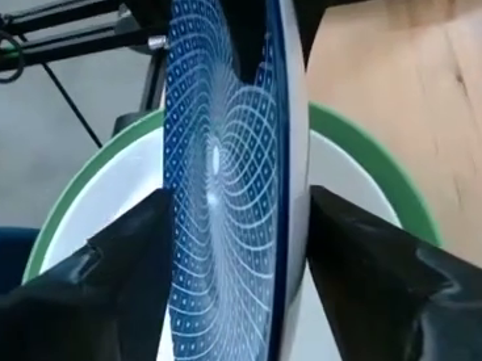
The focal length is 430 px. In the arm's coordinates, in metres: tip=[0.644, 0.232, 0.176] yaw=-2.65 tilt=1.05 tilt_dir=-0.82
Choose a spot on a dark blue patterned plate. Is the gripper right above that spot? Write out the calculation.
Dark blue patterned plate: pixel (234, 122)
Going straight down, the gripper lands at: (343, 334)
Error right in the picture ≈ 0.002 m
Error up in the picture ≈ 0.026 m
Picture right, in the arm's axes = (cos(yaw), sin(yaw)) = (cos(-2.65), sin(-2.65)) = (-0.882, -0.472)
Picture up, in the arm's axes = (-sin(yaw), cos(yaw)) = (0.472, -0.882)
Move = error right × picture right + error up × picture up = 0.002 × (-0.882, -0.472) + 0.026 × (0.472, -0.882) = (0.011, -0.024) m
Goal = tip + move = (0.644, 0.232) + (0.011, -0.024) = (0.655, 0.208) m
Distance to move = √(0.011² + (-0.024)²) = 0.026 m
Lined up (within 0.02 m)? 0.026 ≥ 0.02, so no
